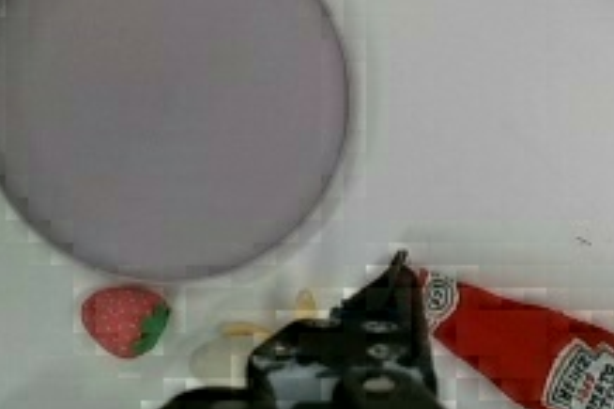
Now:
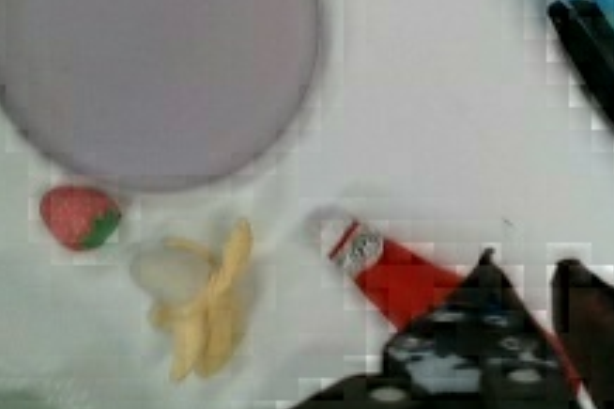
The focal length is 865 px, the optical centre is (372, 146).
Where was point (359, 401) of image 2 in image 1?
on the gripper
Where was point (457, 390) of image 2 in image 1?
on the gripper
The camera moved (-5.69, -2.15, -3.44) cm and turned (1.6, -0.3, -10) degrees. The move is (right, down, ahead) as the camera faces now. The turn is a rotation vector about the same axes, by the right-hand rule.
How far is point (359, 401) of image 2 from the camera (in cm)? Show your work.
Match in image 1: it moves with the camera, so can't triangulate
Depth ≈ 10.3 cm
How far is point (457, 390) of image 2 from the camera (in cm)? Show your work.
Match in image 1: it moves with the camera, so can't triangulate
Depth ≈ 10.8 cm
